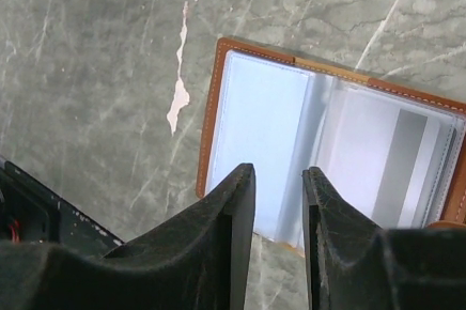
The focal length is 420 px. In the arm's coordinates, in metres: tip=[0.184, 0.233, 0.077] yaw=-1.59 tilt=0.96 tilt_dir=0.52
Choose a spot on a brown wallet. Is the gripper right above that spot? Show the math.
Brown wallet: at (261, 84)
Going straight down, the gripper lands at: (359, 149)
Error right in the picture ≈ -0.058 m
Error up in the picture ≈ 0.029 m
Picture right, in the arm's axes = (cos(yaw), sin(yaw)) = (cos(-1.59), sin(-1.59)) = (-0.019, -1.000)
Picture up, in the arm's axes = (-sin(yaw), cos(yaw)) = (1.000, -0.019)
Move = error right * picture right + error up * picture up = -0.058 * (-0.019, -1.000) + 0.029 * (1.000, -0.019) = (0.030, 0.057) m
Target = tip + move = (0.184, 0.233) + (0.030, 0.057) = (0.214, 0.290) m
Length of the move = sqrt(0.030^2 + 0.057^2) = 0.064 m
Lined up (within 0.02 m)? 0.064 >= 0.02, so no
